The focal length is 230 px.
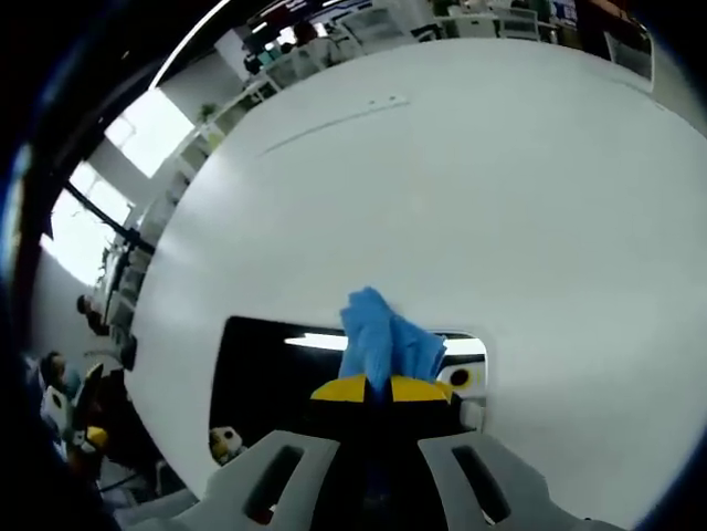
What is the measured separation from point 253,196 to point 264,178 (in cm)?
3.7

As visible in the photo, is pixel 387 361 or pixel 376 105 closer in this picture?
pixel 387 361

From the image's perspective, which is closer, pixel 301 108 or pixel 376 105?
pixel 376 105

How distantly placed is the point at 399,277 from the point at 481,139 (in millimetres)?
169

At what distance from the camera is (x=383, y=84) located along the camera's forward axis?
1.138 feet

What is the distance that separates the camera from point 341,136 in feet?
0.93

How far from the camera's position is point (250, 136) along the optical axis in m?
0.51

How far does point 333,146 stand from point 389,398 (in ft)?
0.98

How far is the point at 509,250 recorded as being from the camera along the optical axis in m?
0.14

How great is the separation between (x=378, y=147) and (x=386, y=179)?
6.2cm

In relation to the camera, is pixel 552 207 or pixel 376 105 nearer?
pixel 552 207

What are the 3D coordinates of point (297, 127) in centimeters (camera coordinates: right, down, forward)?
(-13.6, -27.7, 37.6)

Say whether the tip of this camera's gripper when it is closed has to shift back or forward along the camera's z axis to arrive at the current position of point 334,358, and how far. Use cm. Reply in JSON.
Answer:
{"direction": "forward", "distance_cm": 1.9}

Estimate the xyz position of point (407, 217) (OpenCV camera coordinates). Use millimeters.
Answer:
(31, -43, 181)

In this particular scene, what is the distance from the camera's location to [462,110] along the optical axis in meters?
0.23

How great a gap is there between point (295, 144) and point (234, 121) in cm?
388.6

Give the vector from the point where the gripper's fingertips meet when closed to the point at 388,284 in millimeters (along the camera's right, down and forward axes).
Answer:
(3, -46, 34)

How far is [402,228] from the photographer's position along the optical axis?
7.01 inches

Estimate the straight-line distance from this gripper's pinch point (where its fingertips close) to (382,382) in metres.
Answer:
0.03

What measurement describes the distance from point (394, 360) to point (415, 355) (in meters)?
0.01

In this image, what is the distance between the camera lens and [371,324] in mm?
118

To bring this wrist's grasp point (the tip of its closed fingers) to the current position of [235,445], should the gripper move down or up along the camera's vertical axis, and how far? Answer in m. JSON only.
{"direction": "down", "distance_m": 0.099}

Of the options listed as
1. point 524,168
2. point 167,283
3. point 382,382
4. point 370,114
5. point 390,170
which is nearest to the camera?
point 382,382

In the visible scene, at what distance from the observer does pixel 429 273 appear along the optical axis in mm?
154

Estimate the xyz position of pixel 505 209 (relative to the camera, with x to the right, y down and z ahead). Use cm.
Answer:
(10.4, -4.7, 15.1)

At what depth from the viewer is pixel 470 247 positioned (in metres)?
0.15

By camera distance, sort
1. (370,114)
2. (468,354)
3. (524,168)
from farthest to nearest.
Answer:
(370,114)
(524,168)
(468,354)
